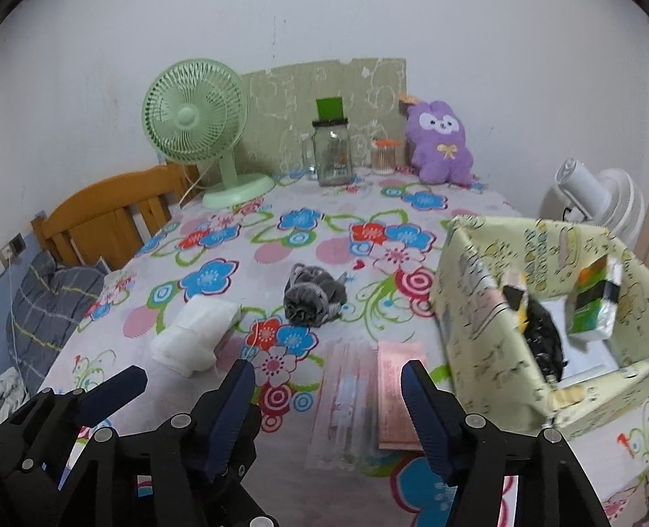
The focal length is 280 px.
Estimate depth: the patterned box seen at (481, 346). Answer: Around 0.130 meters.
Judging from the image, how far is the patterned box seen at (481, 346) from the spot at (491, 93)? Answer: Around 0.713 meters.
What's the range from the camera to the spot at (240, 377)? Answer: Around 0.101 meters.
Calculate the distance from the spot at (240, 377) to the spot at (287, 238). Answer: Around 0.318 meters.
